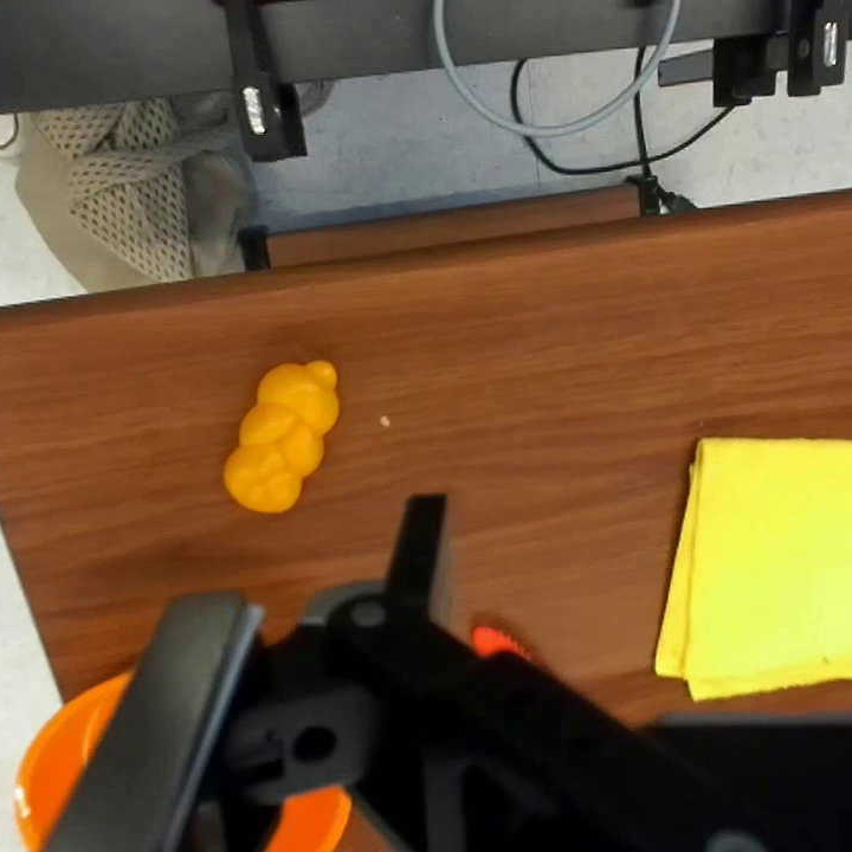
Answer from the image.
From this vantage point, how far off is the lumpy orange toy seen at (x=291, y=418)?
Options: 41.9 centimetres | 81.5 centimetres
41.9 centimetres
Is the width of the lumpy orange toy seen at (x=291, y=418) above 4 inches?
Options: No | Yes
No
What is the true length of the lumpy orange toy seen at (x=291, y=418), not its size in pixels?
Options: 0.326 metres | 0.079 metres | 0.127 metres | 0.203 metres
0.079 metres
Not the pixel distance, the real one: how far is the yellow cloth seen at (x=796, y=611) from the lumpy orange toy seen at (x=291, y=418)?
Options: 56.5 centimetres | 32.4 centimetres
32.4 centimetres
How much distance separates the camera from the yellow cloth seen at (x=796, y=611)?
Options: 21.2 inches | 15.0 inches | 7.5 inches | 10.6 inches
21.2 inches
